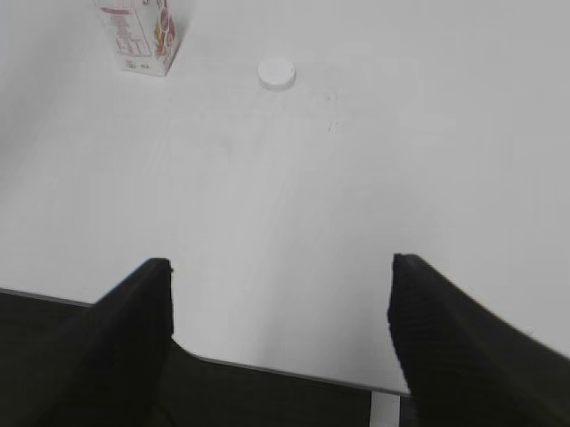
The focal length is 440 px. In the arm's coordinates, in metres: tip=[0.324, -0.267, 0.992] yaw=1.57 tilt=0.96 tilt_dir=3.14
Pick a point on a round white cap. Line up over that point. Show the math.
Round white cap: pixel (276, 71)
Spot straight below the gripper: (276, 397)
Offset right in the image ≈ 0.001 m
Offset up in the image ≈ 0.316 m
Image right, in the arm's axes = (cos(yaw), sin(yaw)) = (cos(1.57), sin(1.57)) = (0.001, 1.000)
Image up, in the arm's axes = (-sin(yaw), cos(yaw)) = (-1.000, 0.001)
Move = offset right × image right + offset up × image up = 0.001 × (0.001, 1.000) + 0.316 × (-1.000, 0.001) = (-0.316, 0.001) m
New position = tip + move = (0.324, -0.267) + (-0.316, 0.001) = (0.008, -0.266) m
Length of the move = √((-0.316)² + 0.001²) = 0.316 m
Already lined up (within 0.02 m)? 0.316 ≥ 0.02, so no
